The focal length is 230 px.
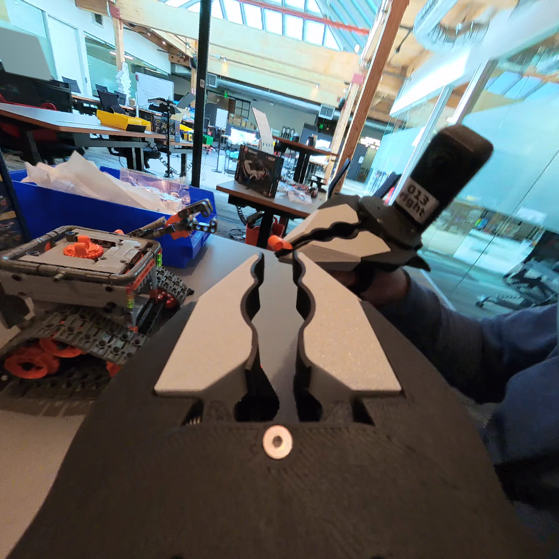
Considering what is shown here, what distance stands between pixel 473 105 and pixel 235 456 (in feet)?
14.871

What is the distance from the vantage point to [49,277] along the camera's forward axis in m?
0.186

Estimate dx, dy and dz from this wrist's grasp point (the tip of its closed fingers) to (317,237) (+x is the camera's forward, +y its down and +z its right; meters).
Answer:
(0.037, -0.019, 0.031)

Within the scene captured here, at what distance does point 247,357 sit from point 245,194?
1.624m

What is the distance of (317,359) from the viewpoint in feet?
0.233

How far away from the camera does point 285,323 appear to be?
14.66 inches

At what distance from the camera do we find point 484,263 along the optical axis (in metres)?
3.206

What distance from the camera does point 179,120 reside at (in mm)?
2809

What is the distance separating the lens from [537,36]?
2.210 meters

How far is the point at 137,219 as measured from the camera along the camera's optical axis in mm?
373

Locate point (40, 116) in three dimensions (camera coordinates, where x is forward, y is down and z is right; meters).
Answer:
(1.663, -1.155, -1.698)

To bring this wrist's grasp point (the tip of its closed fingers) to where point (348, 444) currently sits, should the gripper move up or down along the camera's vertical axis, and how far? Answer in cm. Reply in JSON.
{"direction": "down", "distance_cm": 5.0}

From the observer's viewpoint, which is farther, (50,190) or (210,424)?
(50,190)

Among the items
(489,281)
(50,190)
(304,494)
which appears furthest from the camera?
(489,281)

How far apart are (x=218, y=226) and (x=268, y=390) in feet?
8.893

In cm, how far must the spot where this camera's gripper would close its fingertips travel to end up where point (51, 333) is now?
18.5

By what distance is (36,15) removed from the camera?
15.149ft

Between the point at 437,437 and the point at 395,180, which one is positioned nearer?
the point at 437,437

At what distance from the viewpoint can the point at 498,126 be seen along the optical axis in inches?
109.07

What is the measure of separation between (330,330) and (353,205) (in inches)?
7.18

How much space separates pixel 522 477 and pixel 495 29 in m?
4.751

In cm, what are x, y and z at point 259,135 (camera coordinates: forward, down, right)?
(186.2, -114.3, -15.8)

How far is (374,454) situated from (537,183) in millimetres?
3666

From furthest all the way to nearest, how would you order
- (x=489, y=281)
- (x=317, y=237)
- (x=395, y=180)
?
1. (x=489, y=281)
2. (x=395, y=180)
3. (x=317, y=237)

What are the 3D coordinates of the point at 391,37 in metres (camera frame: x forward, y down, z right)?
(2.811, -2.899, 1.338)

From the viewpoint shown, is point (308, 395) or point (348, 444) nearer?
point (348, 444)

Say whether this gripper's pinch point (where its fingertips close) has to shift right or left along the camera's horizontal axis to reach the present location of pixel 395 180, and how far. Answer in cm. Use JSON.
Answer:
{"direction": "right", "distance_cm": 88.7}
